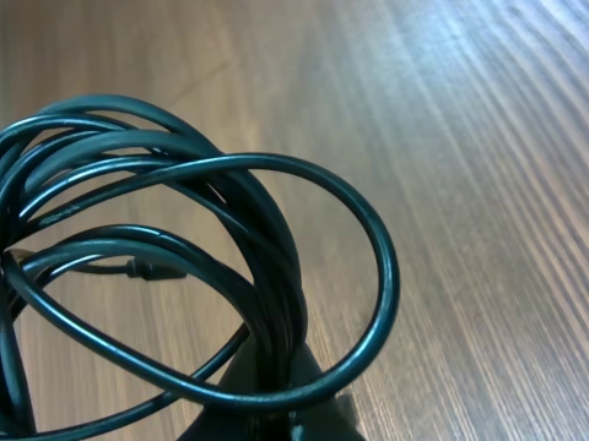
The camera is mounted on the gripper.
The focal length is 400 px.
The depth of pixel (515, 86) is 22.6 cm.
The camera sees pixel (271, 66) at a depth of 31.9 cm.
Relative to the camera, pixel (309, 404) sits at a depth of 6.5 cm.
